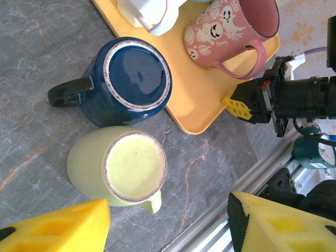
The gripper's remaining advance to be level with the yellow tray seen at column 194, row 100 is 0.26 metres.
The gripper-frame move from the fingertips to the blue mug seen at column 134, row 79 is 0.03 metres to the left, 0.03 metres up and 0.13 metres forward.
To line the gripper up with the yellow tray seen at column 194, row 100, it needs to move 0.04 metres to the right.
